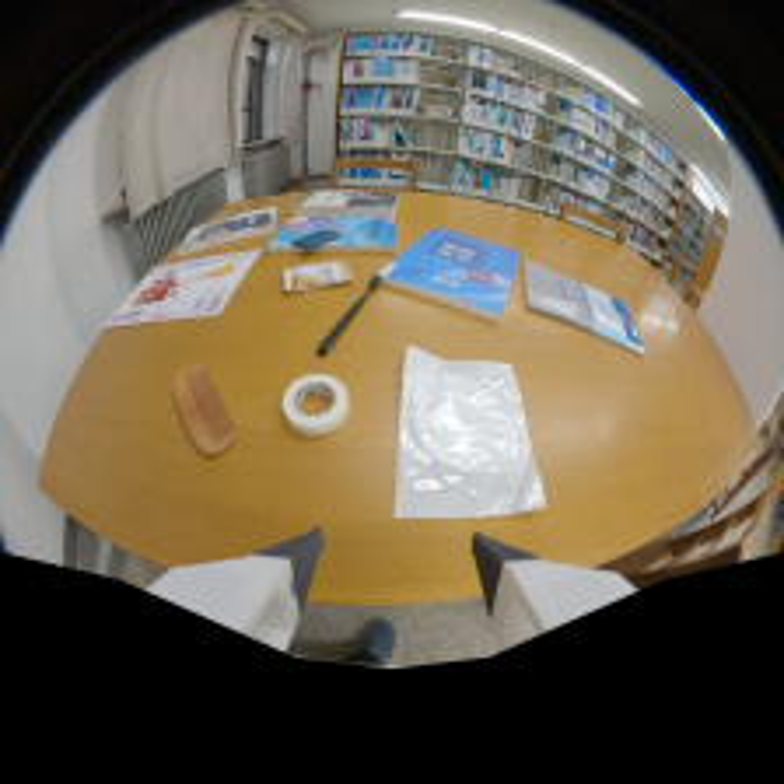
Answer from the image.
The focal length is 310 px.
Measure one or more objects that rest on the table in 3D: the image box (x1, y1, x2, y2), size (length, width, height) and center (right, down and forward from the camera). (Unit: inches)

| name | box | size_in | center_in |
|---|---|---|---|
| white tape roll | [284, 374, 350, 434] | [2.6, 2.5, 0.6] | [-3.0, 0.5, 12.0] |

